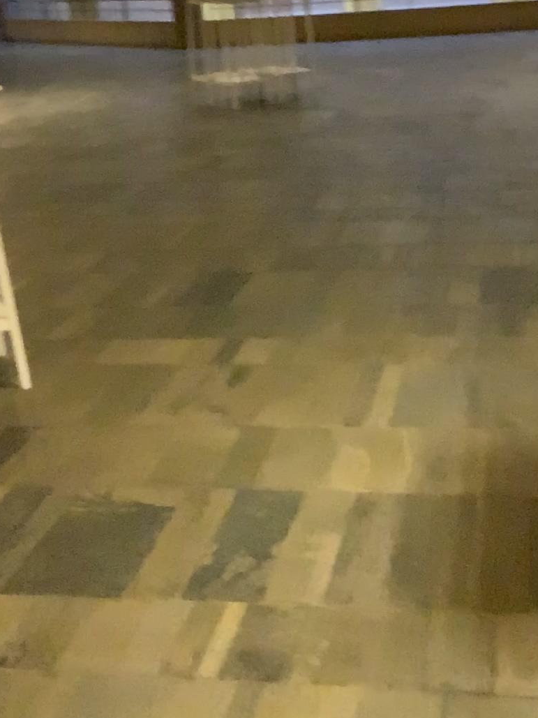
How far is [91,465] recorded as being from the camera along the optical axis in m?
3.73

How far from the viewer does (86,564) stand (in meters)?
3.13

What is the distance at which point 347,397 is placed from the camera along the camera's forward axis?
408cm

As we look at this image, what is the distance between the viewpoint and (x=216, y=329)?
192 inches

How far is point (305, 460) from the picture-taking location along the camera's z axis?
11.9 feet

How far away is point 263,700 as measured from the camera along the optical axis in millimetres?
2516

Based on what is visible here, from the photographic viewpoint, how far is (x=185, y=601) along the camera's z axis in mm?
2921

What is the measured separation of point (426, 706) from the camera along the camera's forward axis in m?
2.45

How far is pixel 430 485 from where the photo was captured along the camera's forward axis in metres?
3.39
